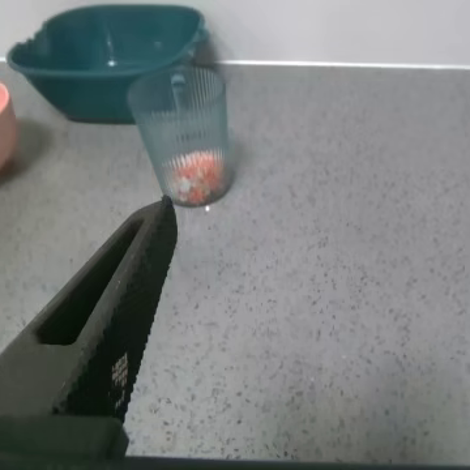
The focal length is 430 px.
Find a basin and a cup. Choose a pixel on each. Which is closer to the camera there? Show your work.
Basin: at (109, 59), depth ≈ 60.2 cm
Cup: at (182, 135), depth ≈ 35.2 cm
Comparison: 35.2 < 60.2
Closer: cup
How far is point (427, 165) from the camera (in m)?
0.467
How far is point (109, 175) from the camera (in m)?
0.454
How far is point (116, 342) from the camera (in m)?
0.083
